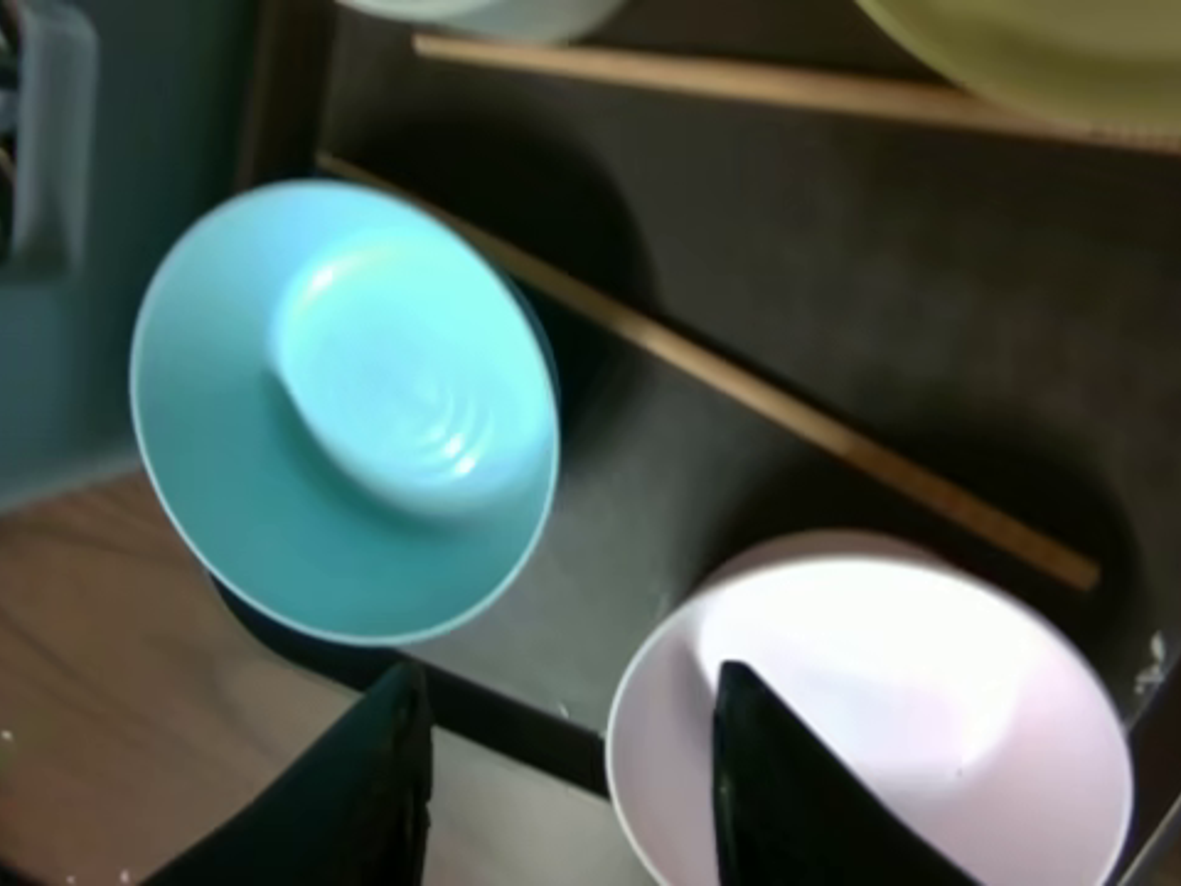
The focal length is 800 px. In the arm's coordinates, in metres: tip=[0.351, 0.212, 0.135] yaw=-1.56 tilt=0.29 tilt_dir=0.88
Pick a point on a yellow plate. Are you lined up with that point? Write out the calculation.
Yellow plate: pixel (1150, 65)
Spot straight below the gripper: (675, 446)
Offset right in the picture: about 0.102 m
Offset up in the picture: about 0.096 m
Picture right, in the arm's axes = (cos(yaw), sin(yaw)) = (cos(-1.56), sin(-1.56)) = (0.011, -1.000)
Picture up, in the arm's axes = (-sin(yaw), cos(yaw)) = (1.000, 0.011)
Move = offset right * picture right + offset up * picture up = 0.102 * (0.011, -1.000) + 0.096 * (1.000, 0.011) = (0.097, -0.101) m
Target = tip + move = (0.351, 0.212) + (0.097, -0.101) = (0.448, 0.111) m
Distance to move = sqrt(0.097^2 + (-0.101)^2) = 0.140 m
Lined up (within 0.02 m)? 0.140 >= 0.02, so no
